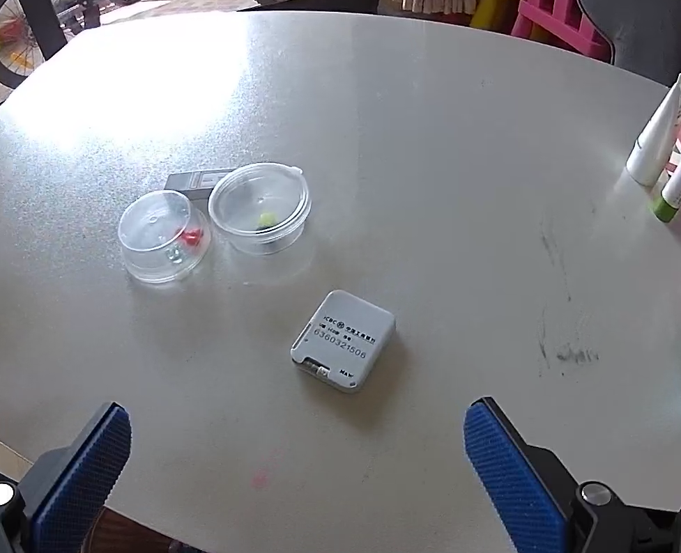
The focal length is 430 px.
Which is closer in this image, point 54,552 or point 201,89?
point 54,552

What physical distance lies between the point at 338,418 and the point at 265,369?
4.5 cm

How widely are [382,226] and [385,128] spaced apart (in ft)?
0.329

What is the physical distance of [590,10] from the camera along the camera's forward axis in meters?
0.491

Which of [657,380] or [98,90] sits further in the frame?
[98,90]

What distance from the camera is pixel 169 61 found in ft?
1.322

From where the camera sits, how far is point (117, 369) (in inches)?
8.20

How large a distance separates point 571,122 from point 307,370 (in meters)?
0.317

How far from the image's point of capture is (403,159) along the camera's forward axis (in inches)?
11.62

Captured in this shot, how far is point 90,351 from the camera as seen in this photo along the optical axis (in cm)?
21.4

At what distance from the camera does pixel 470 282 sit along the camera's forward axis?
0.237m

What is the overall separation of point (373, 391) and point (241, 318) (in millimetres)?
81

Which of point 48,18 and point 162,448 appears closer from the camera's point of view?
point 162,448

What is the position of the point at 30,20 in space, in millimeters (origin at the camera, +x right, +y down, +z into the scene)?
(-890, -784, 853)

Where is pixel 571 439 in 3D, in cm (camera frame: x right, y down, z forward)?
(12.0, 8.1, 18.4)

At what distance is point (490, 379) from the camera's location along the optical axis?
0.673ft

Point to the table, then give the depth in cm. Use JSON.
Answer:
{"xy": [434, 131], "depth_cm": 31.3}

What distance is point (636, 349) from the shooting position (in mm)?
210
